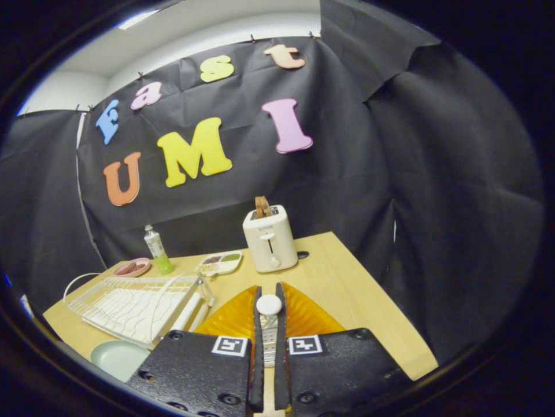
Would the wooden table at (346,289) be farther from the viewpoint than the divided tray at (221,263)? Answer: No
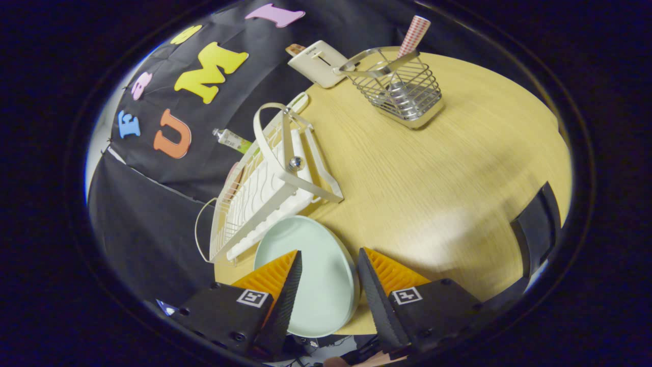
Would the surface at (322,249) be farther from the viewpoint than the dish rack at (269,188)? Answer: No
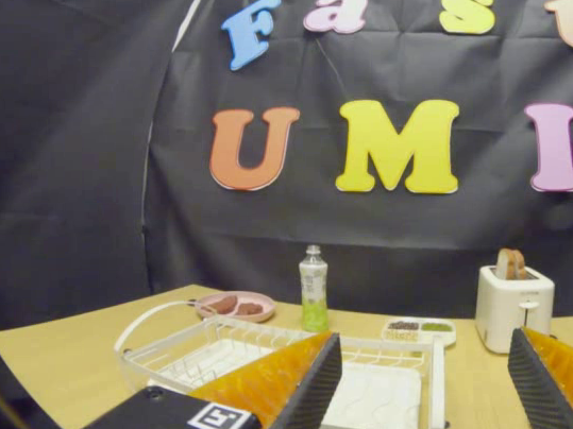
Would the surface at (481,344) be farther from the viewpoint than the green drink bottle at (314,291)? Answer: No
